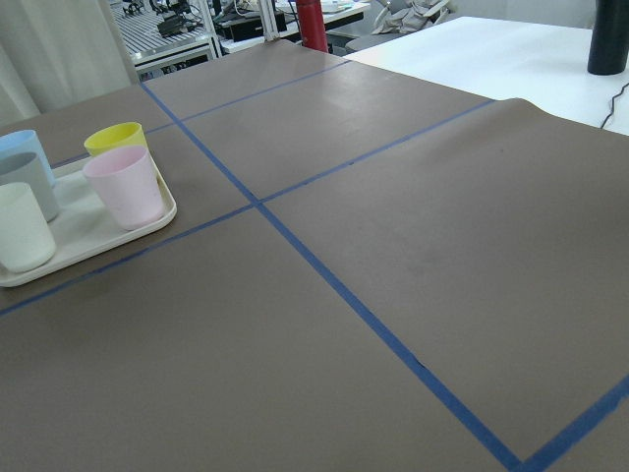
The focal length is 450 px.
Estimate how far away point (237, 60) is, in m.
1.176
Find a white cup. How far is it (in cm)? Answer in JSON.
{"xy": [27, 241], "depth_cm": 50.1}
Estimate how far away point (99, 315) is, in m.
0.439
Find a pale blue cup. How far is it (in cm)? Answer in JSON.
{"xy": [21, 142], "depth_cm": 68.1}
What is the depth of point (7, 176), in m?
0.552
